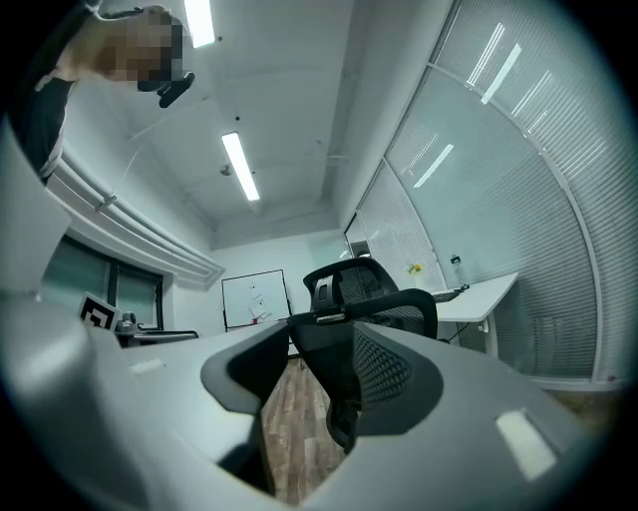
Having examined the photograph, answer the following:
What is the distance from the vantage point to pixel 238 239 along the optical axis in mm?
3238

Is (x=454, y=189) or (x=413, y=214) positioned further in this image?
(x=413, y=214)

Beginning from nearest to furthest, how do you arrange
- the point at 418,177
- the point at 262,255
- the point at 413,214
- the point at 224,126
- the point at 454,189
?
the point at 454,189 → the point at 418,177 → the point at 413,214 → the point at 224,126 → the point at 262,255

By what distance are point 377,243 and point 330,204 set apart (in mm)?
2025

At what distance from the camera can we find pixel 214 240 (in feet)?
10.460

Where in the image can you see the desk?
(483, 291)

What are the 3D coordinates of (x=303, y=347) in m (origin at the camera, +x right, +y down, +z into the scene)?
(-0.057, 0.369, 0.513)

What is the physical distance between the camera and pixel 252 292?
8.498 ft

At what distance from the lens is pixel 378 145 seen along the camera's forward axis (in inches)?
61.73

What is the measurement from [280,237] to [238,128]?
7.314ft

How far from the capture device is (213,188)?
2.486m

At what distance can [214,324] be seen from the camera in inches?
100.05

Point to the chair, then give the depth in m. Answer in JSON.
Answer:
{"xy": [369, 300], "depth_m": 0.364}

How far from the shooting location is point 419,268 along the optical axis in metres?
1.246

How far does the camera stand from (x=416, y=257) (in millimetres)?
1416

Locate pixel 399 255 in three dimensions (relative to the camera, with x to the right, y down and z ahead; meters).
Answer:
(0.971, 0.064, 1.686)

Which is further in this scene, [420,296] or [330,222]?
[330,222]

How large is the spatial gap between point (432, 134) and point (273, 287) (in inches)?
117.75

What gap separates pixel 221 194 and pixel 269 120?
177.2cm
